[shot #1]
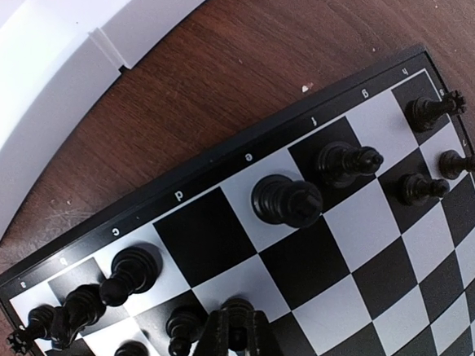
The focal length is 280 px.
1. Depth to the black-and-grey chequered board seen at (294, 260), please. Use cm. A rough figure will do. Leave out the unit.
11
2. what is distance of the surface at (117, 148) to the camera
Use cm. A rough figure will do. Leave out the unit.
12
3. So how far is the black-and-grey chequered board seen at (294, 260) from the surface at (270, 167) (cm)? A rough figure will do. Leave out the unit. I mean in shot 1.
4
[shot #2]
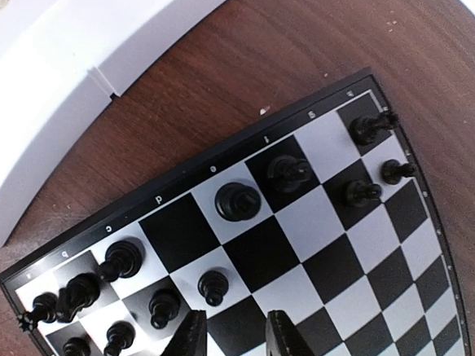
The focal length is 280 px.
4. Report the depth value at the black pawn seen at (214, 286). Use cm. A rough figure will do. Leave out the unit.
13
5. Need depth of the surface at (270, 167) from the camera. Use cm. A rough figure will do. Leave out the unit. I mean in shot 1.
11
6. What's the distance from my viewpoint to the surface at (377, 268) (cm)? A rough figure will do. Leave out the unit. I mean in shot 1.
11
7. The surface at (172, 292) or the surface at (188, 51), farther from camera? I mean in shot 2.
surface at (188, 51)
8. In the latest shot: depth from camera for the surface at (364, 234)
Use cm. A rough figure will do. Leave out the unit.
15
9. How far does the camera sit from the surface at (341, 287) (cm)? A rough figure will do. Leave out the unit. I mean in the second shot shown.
15
